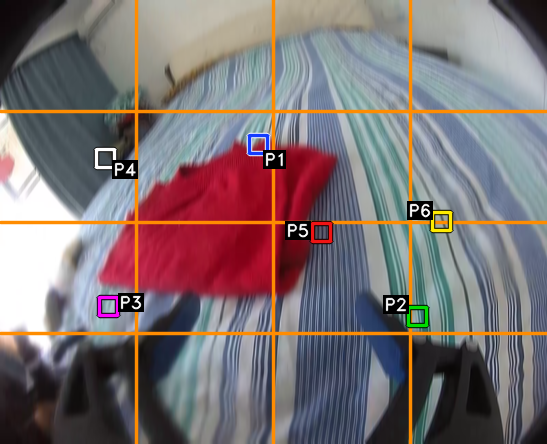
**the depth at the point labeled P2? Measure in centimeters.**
I'd say 11.4 centimetres.

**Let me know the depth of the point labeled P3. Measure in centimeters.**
I'd estimate 25.1 centimetres.

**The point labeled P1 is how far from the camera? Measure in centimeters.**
31.4 centimetres or so.

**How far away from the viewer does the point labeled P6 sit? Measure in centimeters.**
14.4 centimetres.

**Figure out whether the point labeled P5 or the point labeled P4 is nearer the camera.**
The point labeled P5.

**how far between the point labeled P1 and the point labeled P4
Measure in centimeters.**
About 202.0 centimetres apart.

